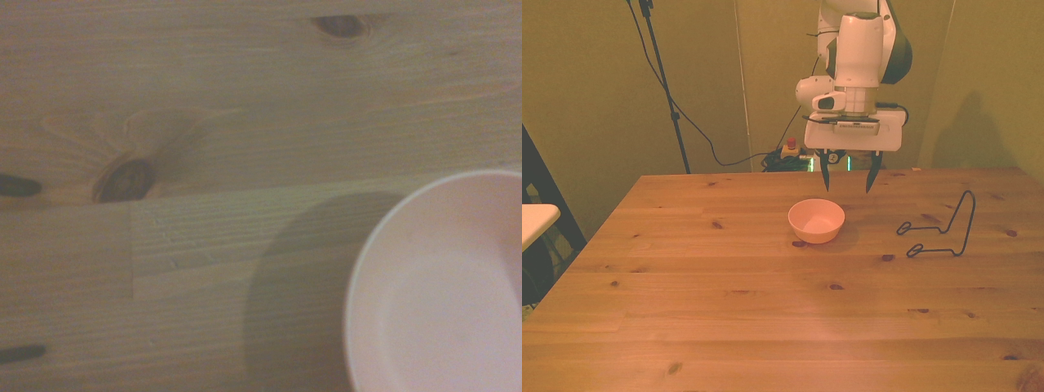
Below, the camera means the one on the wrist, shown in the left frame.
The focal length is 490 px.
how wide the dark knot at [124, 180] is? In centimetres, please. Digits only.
1.8
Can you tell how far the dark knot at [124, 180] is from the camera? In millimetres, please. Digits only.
240
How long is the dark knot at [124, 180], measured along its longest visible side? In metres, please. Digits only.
0.026
